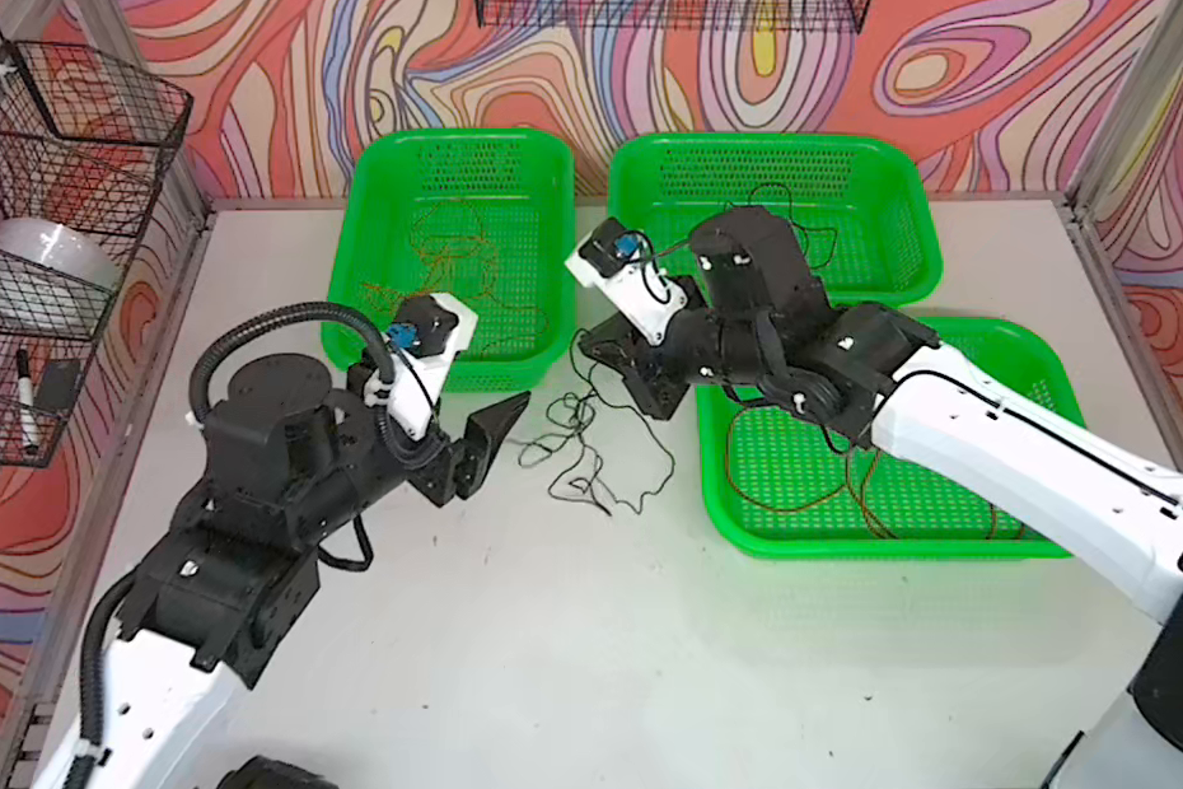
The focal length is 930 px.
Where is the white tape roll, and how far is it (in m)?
(32, 265), 0.707 m
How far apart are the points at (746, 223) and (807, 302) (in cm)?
6.6
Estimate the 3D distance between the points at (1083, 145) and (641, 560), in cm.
82.6
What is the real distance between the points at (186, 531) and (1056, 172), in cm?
117.7
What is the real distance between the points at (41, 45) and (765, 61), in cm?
76.7
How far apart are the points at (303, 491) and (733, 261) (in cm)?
29.7
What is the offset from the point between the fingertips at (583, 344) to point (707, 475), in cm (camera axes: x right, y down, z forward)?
11.5, 12.9, 9.7
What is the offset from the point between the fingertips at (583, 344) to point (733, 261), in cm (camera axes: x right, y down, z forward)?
10.1, -6.3, -17.5
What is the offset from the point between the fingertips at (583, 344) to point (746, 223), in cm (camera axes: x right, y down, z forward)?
11.0, -8.9, -16.7
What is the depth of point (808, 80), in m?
1.163
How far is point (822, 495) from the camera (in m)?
0.962
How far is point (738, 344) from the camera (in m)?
0.645
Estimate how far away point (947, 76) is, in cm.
115.6
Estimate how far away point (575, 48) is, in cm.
112.0
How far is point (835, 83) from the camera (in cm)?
116.6
